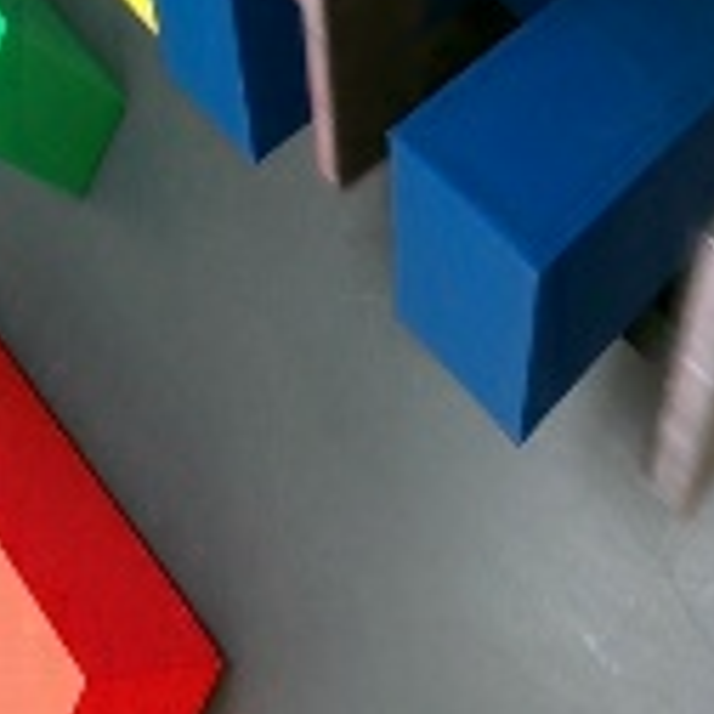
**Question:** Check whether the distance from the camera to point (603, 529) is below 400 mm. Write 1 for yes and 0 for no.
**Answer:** 1

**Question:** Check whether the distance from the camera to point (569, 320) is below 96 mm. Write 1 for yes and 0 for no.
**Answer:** 0

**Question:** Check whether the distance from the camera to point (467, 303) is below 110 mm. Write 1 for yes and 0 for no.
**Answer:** 0

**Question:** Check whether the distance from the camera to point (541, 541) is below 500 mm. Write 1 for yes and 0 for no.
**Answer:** 1

